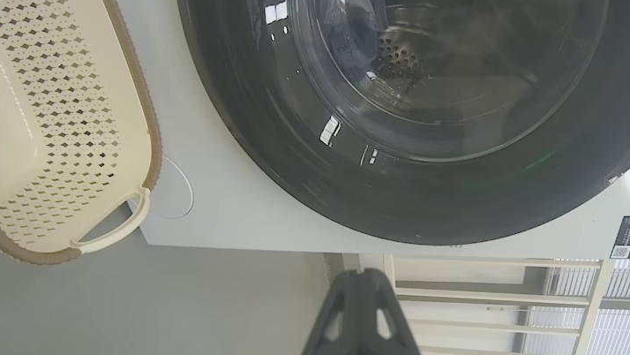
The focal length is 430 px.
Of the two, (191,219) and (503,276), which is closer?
(191,219)

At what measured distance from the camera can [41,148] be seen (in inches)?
19.92

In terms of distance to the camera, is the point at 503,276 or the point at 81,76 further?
the point at 503,276

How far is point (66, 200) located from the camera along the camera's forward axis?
0.462m

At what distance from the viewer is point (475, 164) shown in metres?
0.434

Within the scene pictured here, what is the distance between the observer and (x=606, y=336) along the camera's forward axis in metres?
1.465

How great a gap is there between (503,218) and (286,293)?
0.878 meters

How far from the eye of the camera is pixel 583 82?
0.377m

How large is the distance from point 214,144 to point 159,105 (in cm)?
7.1

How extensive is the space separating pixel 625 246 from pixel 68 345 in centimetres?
66.5

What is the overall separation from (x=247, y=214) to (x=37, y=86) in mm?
257

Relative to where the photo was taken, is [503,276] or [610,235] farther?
[503,276]

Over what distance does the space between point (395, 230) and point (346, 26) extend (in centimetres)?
23.3

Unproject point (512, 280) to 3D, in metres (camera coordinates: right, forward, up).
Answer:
(0.732, 1.499, -0.385)

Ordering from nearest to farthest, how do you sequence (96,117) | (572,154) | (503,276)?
(572,154), (96,117), (503,276)

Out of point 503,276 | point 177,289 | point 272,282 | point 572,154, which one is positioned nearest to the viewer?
point 572,154

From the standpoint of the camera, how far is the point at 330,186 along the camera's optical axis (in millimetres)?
453

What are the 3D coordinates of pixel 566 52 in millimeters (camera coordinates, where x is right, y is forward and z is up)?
(234, 382, 117)

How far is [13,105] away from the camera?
48.4cm

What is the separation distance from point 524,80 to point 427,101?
0.333 feet

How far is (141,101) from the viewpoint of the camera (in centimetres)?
48.5

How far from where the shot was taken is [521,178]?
41.6 centimetres

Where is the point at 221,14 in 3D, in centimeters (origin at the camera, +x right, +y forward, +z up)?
(-8.0, 39.8, 14.1)
